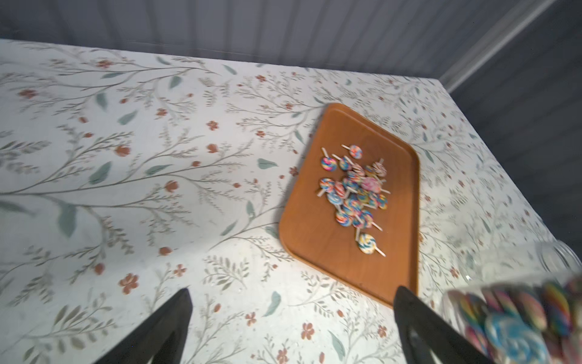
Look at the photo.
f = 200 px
Since the brown tray @ 316,239 won't move, the floral table cover @ 154,149 must go to the right in the image to meet it.
The vertical direction in the picture that takes the floral table cover @ 154,149 to the brown tray @ 316,239 is down.
